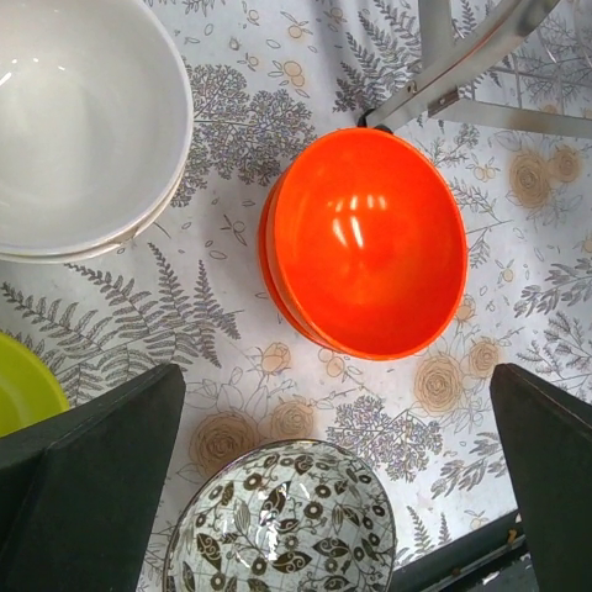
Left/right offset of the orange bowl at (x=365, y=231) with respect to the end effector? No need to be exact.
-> right 1 centimeter
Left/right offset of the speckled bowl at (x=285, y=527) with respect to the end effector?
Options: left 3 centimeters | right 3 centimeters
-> left 3 centimeters
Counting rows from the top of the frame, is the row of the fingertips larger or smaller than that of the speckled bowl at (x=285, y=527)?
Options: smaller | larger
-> smaller
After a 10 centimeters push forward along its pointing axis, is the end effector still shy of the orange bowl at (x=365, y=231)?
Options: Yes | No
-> Yes
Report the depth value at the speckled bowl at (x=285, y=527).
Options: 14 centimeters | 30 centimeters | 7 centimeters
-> 30 centimeters
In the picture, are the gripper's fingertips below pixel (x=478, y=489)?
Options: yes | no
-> no
